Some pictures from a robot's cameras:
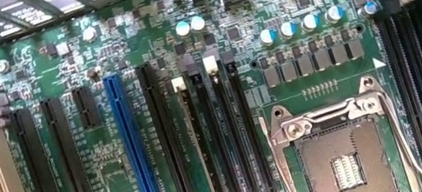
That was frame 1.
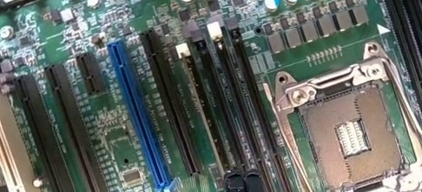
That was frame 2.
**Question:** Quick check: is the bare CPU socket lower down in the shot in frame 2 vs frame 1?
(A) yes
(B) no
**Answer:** (B) no

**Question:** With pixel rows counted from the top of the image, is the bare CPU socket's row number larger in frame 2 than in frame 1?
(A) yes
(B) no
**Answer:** (B) no

